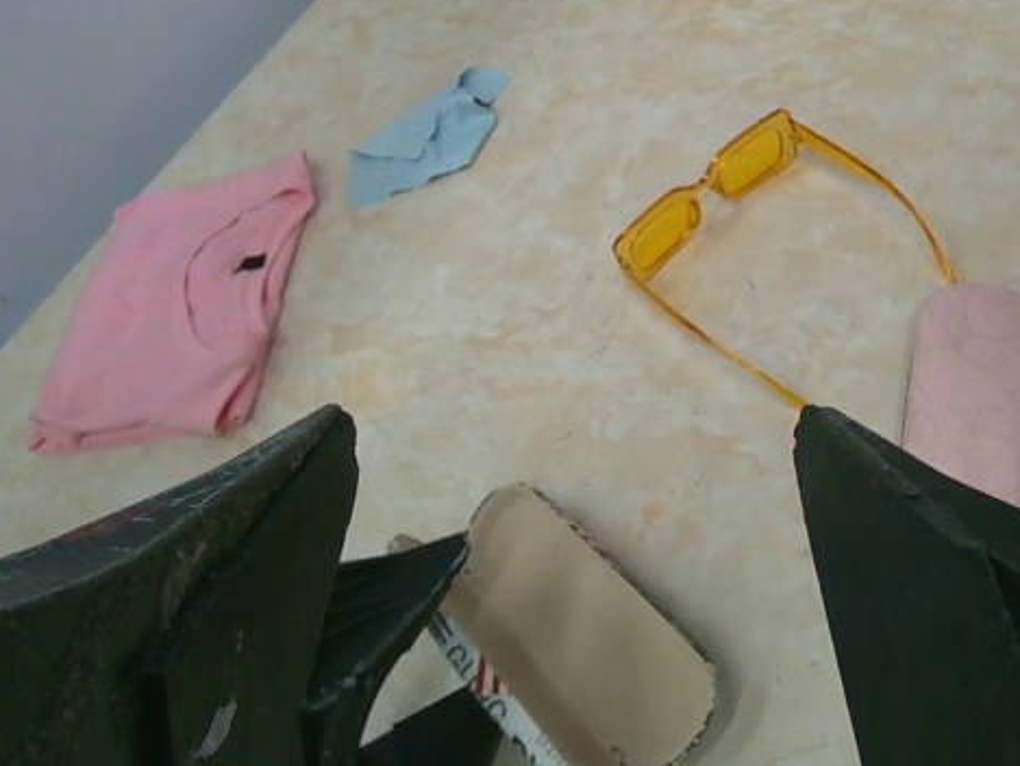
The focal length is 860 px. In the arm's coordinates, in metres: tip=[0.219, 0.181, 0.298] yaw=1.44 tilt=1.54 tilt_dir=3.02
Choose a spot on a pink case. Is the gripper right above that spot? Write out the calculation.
Pink case: at (977, 418)
Where the gripper would land: (775, 750)
Gap right in the image ≈ 0.113 m
Gap up in the image ≈ 0.124 m
Image right, in the arm's axes = (cos(yaw), sin(yaw)) = (cos(1.44), sin(1.44)) = (0.130, 0.991)
Image up, in the arm's axes = (-sin(yaw), cos(yaw)) = (-0.991, 0.130)
Move = gap right × image right + gap up × image up = 0.113 × (0.130, 0.991) + 0.124 × (-0.991, 0.130) = (-0.108, 0.128) m
Goal = tip + move = (0.219, 0.181) + (-0.108, 0.128) = (0.111, 0.309) m
Distance to move = √((-0.108)² + 0.128²) = 0.167 m
Lined up (within 0.02 m)? 0.167 ≥ 0.02, so no
